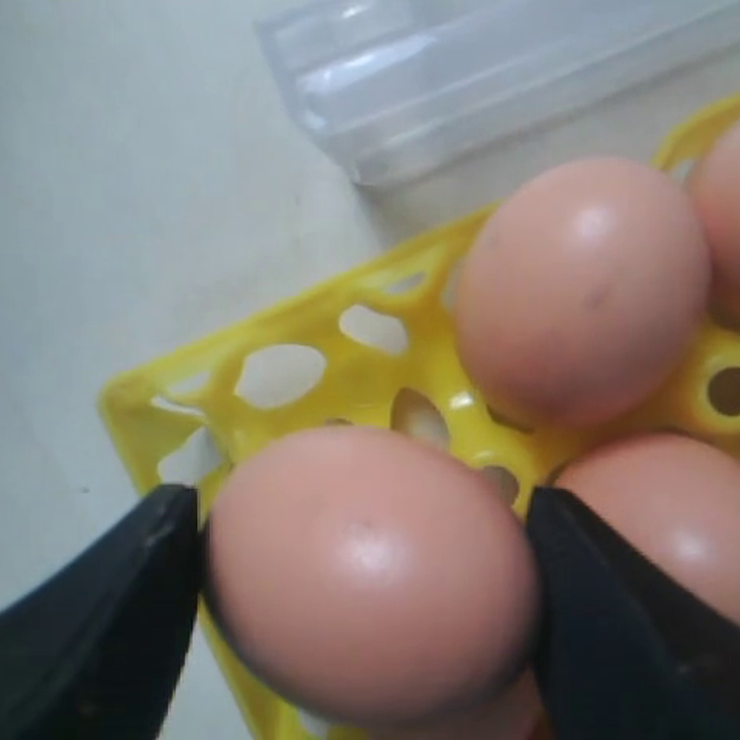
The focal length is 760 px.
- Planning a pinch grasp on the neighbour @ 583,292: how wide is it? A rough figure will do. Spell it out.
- Four centimetres.
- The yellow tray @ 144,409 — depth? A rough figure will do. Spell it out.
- Eighteen centimetres.
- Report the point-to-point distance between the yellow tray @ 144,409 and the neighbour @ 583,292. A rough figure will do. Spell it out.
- Eleven centimetres.
